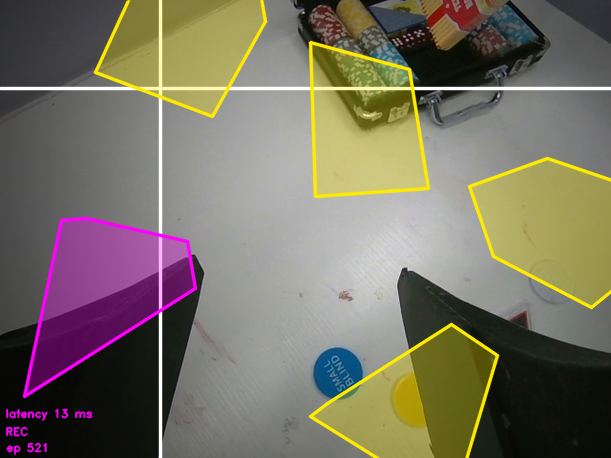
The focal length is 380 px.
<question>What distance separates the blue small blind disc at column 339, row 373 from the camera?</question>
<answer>I'd estimate 14.9 inches.</answer>
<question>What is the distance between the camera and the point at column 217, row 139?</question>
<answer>It's roughly 19.4 inches from the lens.</answer>
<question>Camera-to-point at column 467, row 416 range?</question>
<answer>Looks like 3.5 inches.</answer>
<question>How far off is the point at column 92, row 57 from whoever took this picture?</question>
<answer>I'd estimate 20.9 inches.</answer>
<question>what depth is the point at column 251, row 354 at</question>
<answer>Looks like 15.4 inches.</answer>
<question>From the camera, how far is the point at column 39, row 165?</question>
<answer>Maybe 18.8 inches.</answer>
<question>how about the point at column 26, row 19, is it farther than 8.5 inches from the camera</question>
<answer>Yes</answer>
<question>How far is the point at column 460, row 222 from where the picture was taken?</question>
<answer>Looks like 17.6 inches.</answer>
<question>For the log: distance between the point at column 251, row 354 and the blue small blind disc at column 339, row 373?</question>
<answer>~3.7 inches</answer>
